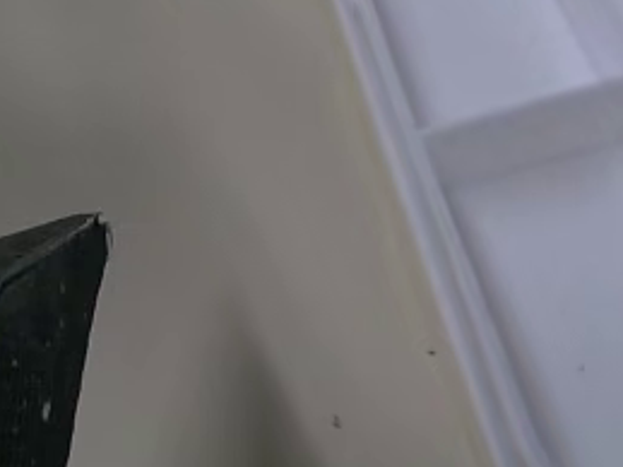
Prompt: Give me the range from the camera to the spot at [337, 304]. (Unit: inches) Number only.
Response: 5.7

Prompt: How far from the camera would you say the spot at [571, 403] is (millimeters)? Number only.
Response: 136

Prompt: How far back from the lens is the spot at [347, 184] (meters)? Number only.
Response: 0.156

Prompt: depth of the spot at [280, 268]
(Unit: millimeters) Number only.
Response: 149

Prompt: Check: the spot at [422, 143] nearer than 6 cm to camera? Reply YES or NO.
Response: NO.

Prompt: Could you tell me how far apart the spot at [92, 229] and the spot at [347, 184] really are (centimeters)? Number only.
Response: 6.3

